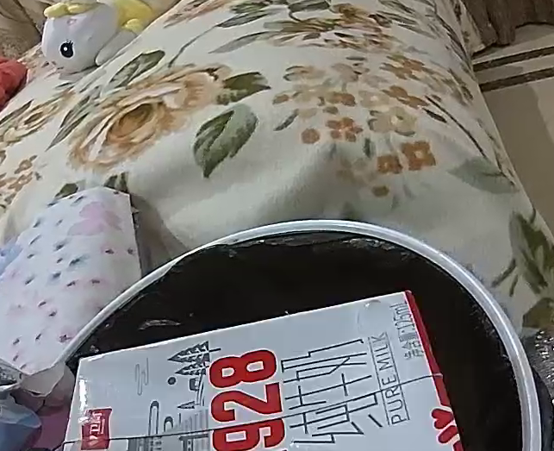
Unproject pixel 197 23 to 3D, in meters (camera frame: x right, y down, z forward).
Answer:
(-0.094, -0.251, 0.617)

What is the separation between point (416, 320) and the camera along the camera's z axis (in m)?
0.110

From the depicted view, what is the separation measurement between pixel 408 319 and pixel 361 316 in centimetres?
1.1

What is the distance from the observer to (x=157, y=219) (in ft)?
1.486

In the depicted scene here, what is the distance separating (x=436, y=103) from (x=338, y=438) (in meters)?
0.396

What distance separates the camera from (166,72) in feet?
1.704

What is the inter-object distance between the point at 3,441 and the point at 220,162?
31.2 centimetres

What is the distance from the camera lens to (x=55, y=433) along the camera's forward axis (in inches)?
5.59

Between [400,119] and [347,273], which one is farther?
[400,119]

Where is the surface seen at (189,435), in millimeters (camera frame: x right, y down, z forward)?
(-18, 43, 102)

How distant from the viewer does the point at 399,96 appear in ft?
1.418

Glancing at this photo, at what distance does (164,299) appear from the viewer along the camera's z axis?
0.755ft

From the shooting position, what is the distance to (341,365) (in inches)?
4.22

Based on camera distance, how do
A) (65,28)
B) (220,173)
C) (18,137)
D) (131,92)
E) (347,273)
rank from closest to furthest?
(347,273)
(220,173)
(131,92)
(18,137)
(65,28)

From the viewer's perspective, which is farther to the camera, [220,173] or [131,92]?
[131,92]

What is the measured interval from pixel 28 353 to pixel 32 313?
1.62 inches

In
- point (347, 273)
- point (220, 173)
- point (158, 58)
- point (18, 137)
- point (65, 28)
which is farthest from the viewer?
point (65, 28)

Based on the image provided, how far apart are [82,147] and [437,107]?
13.22 inches

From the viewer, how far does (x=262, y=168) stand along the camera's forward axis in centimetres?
41.1

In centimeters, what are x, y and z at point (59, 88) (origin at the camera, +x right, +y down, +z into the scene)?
(-33.4, -22.4, 76.5)

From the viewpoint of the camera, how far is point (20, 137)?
0.665 meters

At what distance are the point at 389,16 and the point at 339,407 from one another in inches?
23.94

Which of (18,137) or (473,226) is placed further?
(18,137)
